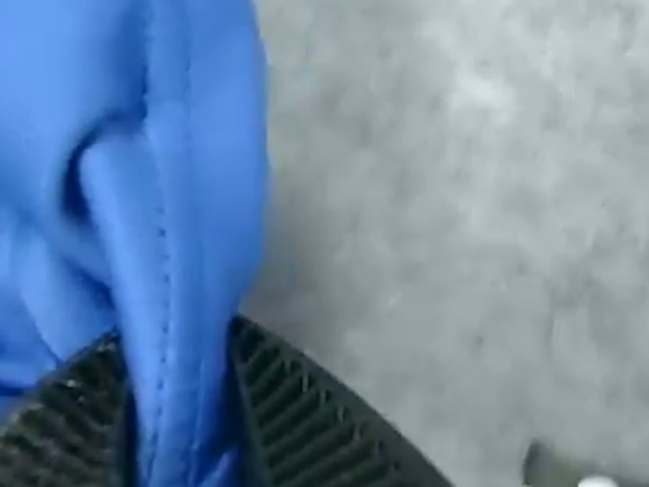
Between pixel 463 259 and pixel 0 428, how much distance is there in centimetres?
12.9

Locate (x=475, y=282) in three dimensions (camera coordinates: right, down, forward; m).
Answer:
(0.037, 0.009, 0.201)

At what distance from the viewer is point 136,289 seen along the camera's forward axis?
0.369 ft

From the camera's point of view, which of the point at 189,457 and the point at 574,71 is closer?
the point at 189,457

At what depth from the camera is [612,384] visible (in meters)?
0.206

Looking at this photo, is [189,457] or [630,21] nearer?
[189,457]

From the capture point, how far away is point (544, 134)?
20.8 cm

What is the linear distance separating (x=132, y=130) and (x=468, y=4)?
0.393ft

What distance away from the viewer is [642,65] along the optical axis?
215 millimetres

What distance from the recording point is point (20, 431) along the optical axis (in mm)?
97

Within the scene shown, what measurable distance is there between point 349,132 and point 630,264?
7.8 cm

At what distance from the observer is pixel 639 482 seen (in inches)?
7.80

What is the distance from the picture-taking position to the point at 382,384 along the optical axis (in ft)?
0.636

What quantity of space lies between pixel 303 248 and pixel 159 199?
0.264 ft

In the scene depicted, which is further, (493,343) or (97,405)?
(493,343)

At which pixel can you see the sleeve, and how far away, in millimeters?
(48,162), 114 millimeters

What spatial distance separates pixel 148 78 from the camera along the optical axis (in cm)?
11.7

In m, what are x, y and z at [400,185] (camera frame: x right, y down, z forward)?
(0.019, -0.014, 0.199)
